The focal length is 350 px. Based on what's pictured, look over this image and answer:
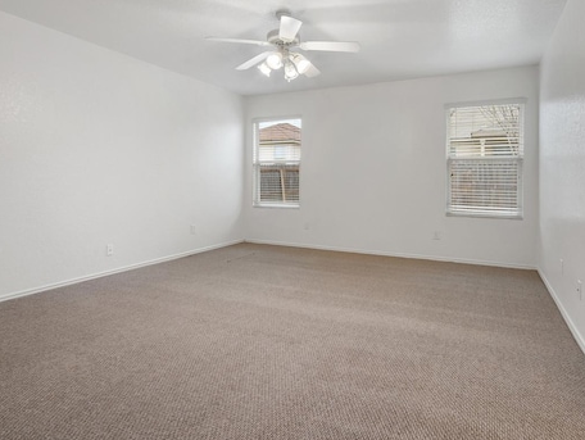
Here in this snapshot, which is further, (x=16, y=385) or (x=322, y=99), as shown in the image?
(x=322, y=99)

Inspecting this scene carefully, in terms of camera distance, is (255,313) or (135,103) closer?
(255,313)

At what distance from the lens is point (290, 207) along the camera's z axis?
19.3ft

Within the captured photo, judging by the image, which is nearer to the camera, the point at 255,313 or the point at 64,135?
the point at 255,313

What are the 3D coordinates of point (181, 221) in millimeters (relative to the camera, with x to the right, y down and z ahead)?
(-1562, -2, 5123)

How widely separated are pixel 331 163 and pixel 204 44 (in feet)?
8.29

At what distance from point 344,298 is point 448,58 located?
298 centimetres

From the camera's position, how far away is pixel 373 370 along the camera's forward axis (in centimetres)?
205

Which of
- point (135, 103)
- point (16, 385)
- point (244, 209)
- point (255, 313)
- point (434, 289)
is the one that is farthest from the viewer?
point (244, 209)

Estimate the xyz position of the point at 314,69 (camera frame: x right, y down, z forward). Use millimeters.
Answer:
(238, -1539, 3470)

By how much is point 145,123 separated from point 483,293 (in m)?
4.31

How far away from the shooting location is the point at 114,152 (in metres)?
4.16

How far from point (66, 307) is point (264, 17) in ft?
9.90

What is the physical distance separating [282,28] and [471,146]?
3.12 metres

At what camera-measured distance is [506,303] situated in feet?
10.0

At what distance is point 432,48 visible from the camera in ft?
11.7

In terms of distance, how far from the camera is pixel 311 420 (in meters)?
1.64

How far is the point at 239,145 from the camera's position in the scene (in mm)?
6068

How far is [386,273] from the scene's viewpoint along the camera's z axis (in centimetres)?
413

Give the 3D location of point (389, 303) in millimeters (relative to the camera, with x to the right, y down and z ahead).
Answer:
(878, 736, 3152)

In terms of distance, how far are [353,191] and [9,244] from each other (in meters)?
4.04

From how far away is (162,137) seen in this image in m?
4.69

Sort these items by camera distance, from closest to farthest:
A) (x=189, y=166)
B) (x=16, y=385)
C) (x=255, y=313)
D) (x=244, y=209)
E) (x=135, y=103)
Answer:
(x=16, y=385)
(x=255, y=313)
(x=135, y=103)
(x=189, y=166)
(x=244, y=209)
